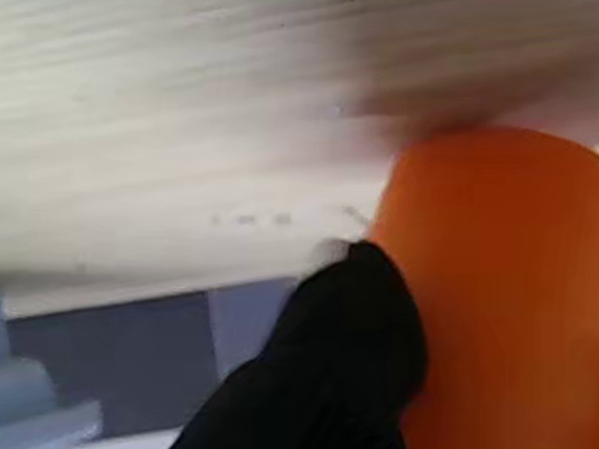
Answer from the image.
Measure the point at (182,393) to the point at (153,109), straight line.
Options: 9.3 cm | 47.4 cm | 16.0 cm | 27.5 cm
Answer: 47.4 cm
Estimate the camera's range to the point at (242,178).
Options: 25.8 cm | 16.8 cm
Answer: 16.8 cm
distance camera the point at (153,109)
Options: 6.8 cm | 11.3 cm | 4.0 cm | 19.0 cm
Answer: 11.3 cm
